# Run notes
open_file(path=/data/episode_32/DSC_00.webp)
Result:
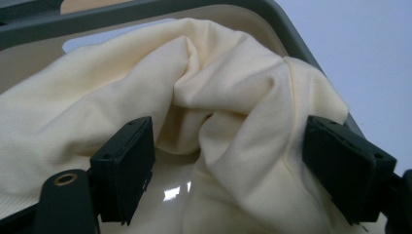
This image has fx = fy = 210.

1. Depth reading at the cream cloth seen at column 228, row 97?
Its depth is about 3.7 in.
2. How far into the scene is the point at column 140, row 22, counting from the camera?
5.4 in, roughly.
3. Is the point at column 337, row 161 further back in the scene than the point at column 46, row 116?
No
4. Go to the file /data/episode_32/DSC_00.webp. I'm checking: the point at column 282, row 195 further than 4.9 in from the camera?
No
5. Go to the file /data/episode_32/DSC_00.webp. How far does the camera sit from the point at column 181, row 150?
Roughly 6.2 in from the viewpoint.
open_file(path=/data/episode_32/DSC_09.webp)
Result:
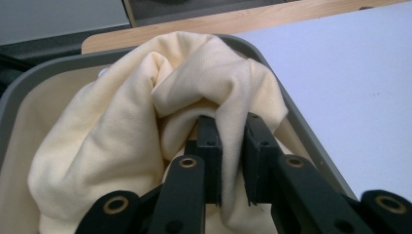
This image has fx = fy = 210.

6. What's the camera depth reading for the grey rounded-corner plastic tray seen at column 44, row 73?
Estimated at 6.4 in.
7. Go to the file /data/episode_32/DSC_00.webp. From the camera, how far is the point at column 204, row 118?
It's about 4.0 in away.
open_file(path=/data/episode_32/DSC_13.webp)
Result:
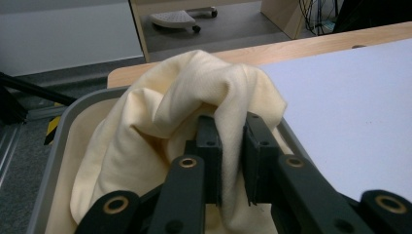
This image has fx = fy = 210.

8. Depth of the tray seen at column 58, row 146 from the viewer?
Around 6.6 in.
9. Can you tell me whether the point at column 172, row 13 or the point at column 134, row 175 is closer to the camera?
The point at column 134, row 175 is closer to the camera.
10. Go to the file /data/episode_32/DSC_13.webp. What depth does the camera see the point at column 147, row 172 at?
6.1 in or so.
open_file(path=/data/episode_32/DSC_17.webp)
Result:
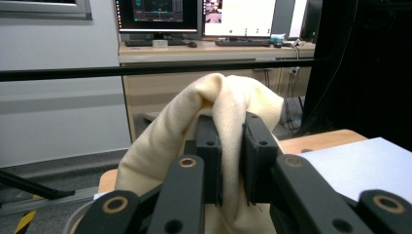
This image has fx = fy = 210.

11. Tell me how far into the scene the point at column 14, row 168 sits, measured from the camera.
Estimated at 51.7 in.
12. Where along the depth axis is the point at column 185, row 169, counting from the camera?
The depth is 2.7 in.
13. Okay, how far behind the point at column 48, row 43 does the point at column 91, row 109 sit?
About 8.6 in.
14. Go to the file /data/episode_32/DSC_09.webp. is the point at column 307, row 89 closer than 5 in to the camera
No
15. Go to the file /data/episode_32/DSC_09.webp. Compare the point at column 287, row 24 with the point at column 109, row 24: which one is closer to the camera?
The point at column 287, row 24 is nearer the lens.
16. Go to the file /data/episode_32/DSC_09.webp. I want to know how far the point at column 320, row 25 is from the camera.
14.1 in.
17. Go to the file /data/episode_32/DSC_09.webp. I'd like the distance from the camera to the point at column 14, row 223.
Roughly 4.8 in from the viewpoint.
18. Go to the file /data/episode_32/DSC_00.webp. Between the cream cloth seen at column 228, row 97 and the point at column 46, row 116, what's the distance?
It comes to 3.3 in.
